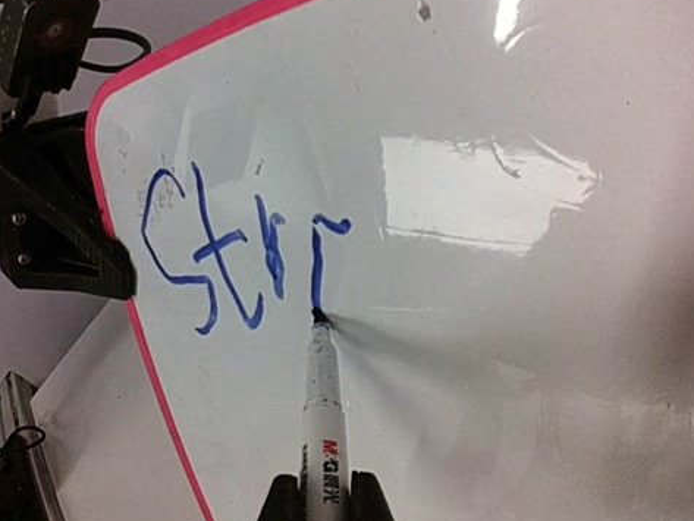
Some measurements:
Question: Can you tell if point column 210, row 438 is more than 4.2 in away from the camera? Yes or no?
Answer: yes

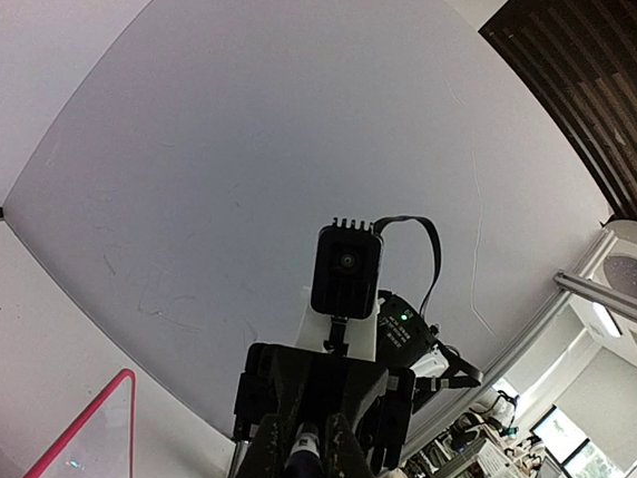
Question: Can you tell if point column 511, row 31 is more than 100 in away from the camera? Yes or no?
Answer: no

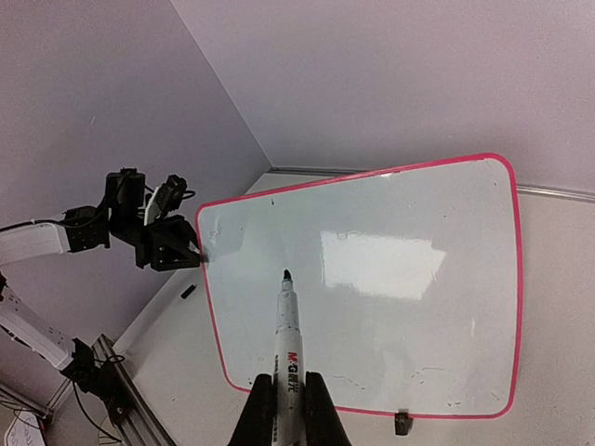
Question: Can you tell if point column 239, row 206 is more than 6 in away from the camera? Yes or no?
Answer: yes

